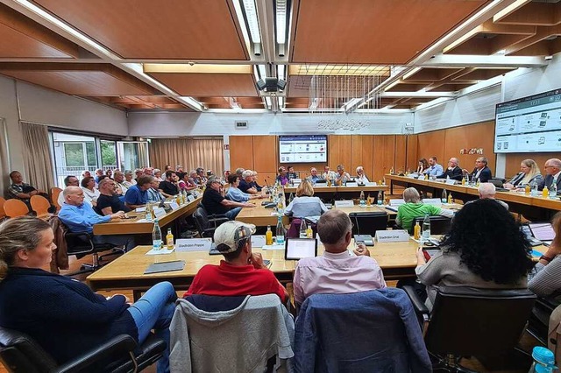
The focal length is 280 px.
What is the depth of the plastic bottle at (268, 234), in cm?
246.7
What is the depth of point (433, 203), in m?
4.43
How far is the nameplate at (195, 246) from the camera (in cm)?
242.2
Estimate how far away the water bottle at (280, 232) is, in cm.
260.7
